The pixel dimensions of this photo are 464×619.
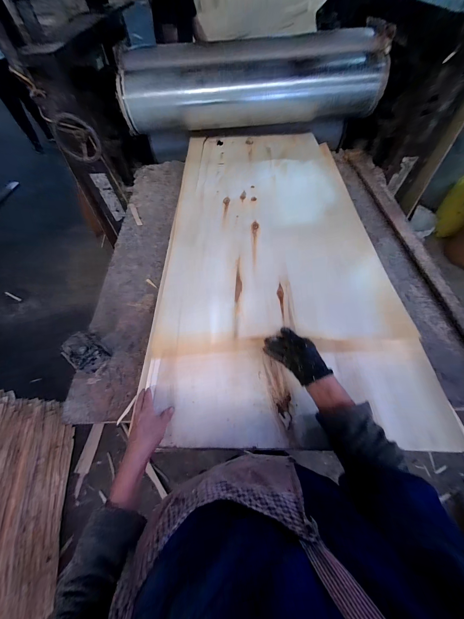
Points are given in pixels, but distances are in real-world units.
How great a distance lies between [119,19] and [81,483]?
7.882ft

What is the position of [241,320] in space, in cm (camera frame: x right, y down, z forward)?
(2.3, 2.6, 53.1)

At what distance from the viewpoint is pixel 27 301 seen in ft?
5.991

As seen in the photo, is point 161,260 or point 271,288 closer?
point 271,288

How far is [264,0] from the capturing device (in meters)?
1.632

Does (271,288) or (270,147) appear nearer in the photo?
(271,288)

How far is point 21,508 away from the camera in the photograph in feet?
2.740

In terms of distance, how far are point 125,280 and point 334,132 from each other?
1.154 meters

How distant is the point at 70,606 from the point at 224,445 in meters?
0.264

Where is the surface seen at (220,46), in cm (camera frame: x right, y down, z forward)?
(-5.0, -110.4, 92.1)

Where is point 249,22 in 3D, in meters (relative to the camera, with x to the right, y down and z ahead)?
(0.139, -2.299, 1.760)

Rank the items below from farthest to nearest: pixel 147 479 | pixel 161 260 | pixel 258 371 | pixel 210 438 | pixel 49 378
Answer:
pixel 49 378
pixel 147 479
pixel 161 260
pixel 258 371
pixel 210 438

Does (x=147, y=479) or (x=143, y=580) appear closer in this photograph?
(x=143, y=580)

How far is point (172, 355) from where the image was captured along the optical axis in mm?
533

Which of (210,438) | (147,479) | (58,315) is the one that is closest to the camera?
(210,438)

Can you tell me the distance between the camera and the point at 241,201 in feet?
2.721

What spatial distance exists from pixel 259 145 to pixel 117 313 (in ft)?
3.286

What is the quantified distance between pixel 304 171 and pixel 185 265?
0.652 metres

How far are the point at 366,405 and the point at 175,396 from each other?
1.260ft

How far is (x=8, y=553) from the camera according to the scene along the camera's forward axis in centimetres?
76.0

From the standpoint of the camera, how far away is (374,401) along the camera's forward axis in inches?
18.84

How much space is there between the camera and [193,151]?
1.013 meters

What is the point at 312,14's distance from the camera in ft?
5.440
